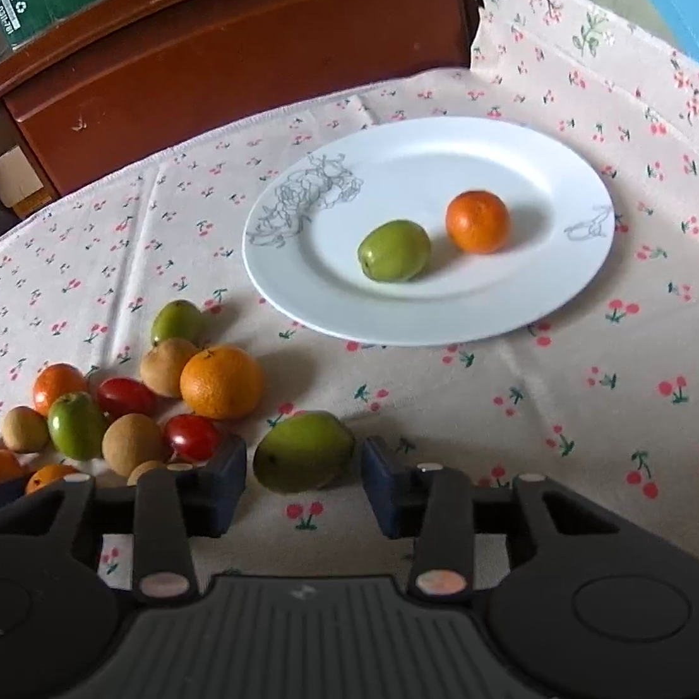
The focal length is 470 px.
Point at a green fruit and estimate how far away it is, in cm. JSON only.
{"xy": [309, 448], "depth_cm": 13.7}
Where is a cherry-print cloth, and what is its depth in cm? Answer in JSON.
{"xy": [663, 394], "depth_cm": 14.1}
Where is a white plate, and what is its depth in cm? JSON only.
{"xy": [309, 220], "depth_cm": 26.9}
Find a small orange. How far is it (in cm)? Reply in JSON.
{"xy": [478, 223], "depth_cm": 19.9}
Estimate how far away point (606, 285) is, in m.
0.182
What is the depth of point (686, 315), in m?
0.156
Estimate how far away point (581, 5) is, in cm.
19.8
